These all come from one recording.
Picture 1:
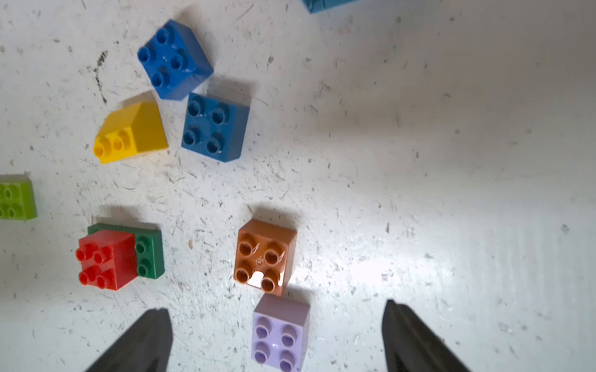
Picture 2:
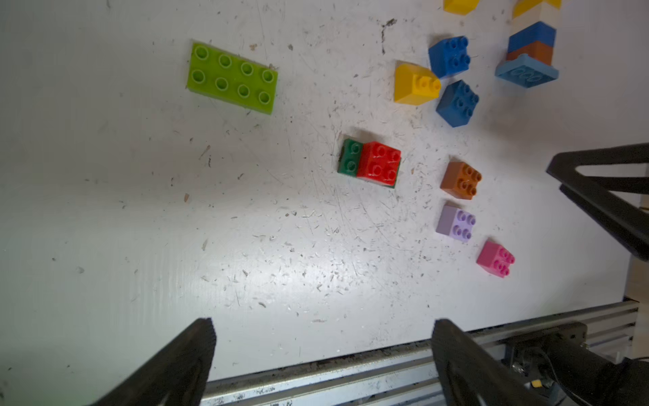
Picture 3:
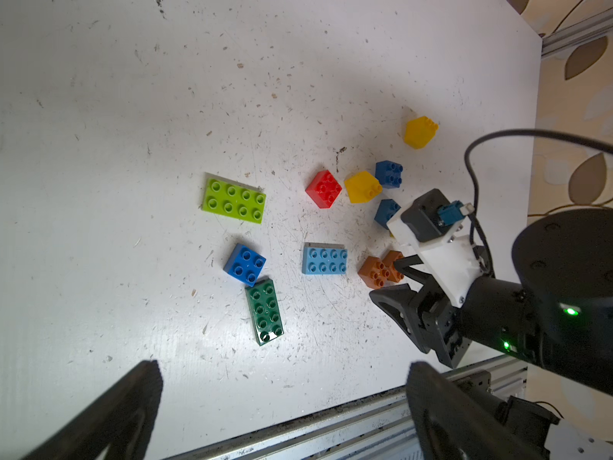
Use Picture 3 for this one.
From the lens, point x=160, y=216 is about 23.0 centimetres away.
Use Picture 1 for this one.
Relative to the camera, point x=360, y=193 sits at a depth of 17.0 centimetres.
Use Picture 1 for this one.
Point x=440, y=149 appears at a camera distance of 15.7 centimetres.
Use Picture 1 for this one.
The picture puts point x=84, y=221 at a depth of 22.3 centimetres.
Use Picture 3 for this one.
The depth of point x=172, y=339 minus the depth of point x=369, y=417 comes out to -15.3 centimetres.
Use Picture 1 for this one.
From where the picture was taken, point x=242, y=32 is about 16.7 centimetres away.
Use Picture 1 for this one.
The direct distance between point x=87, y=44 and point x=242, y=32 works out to 12.7 centimetres.
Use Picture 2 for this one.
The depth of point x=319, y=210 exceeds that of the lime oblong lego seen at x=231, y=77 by 4.5 centimetres.
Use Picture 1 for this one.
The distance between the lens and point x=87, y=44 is 19.3 centimetres.
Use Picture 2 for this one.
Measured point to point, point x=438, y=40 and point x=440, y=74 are 3.8 centimetres apart.
